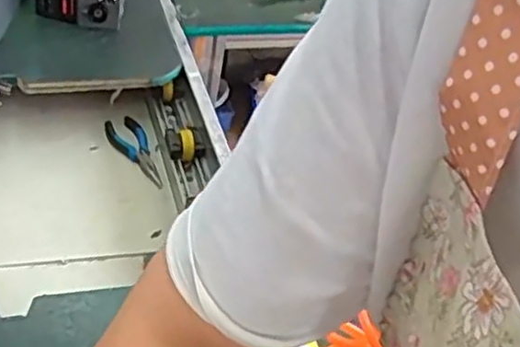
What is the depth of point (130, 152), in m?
1.058
